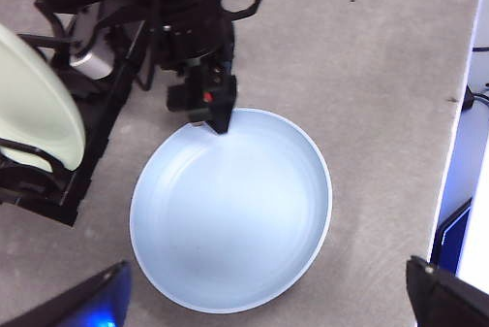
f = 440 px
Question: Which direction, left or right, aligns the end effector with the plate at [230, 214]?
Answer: I'd say left.

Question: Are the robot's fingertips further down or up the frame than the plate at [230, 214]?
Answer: In the frame, the robot's fingertips appear further down.

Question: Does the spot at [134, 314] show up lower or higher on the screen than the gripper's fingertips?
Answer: In the picture, the spot at [134, 314] appears lower than the gripper's fingertips.

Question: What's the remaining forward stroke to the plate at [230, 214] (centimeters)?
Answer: 28.0 cm in the pointing direction.

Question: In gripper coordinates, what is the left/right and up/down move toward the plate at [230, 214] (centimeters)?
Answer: Move the gripper 3.8 cm left and 10.9 cm down.

